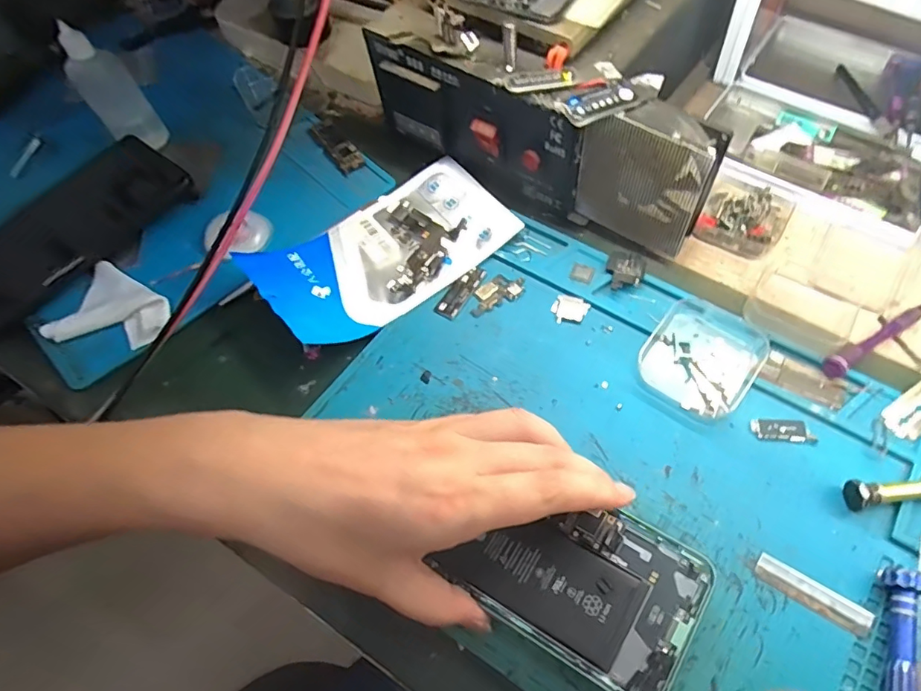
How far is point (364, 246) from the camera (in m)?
0.328
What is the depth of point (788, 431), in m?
0.294
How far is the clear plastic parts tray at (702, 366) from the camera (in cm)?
31.4
